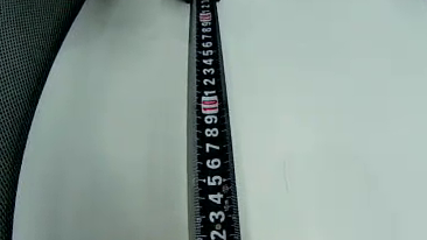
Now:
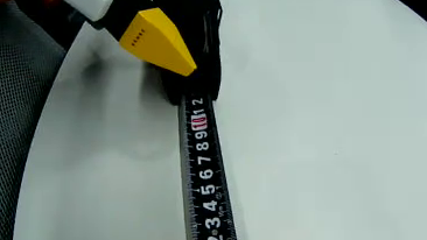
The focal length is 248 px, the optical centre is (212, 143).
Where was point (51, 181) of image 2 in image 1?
[84, 52]
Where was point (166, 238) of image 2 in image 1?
[175, 78]
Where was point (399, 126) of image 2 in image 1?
[368, 39]
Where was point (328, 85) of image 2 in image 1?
[309, 5]
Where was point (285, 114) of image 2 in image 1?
[272, 16]
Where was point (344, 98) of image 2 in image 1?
[322, 14]
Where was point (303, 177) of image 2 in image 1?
[282, 51]
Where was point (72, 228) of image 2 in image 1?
[99, 79]
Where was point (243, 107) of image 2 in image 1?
[240, 9]
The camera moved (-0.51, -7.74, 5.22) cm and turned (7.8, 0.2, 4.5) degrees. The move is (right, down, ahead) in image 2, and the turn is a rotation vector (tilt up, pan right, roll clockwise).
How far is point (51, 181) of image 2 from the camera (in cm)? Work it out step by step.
In image 1: (84, 52)
Lens distortion: too large to triangulate
Estimated depth ≈ 15.9 cm
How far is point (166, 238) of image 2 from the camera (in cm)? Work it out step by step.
In image 1: (175, 78)
Lens distortion: too large to triangulate
Estimated depth ≈ 13.5 cm
